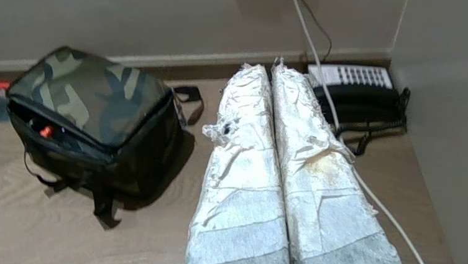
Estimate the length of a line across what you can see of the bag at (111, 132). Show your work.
True span: about 36.3 cm
Endpoints: (33, 65), (161, 175)
Span in the image = sqrt((161 - 33)^2 + (175 - 65)^2) = 169 px
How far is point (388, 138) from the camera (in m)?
0.91
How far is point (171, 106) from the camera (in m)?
0.81
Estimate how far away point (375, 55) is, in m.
1.01
